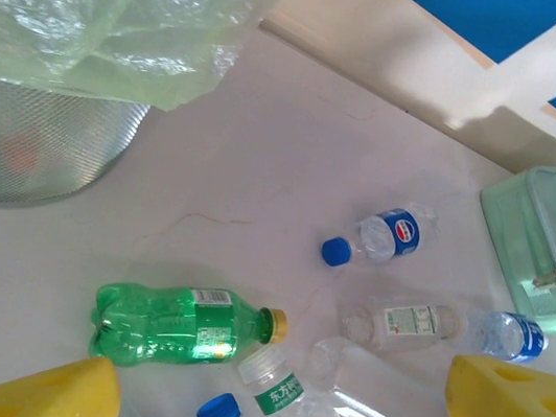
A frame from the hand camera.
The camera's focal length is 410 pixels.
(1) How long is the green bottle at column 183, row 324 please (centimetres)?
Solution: 15.6
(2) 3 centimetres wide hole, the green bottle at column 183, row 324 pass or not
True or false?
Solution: false
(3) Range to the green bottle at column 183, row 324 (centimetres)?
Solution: 30.2
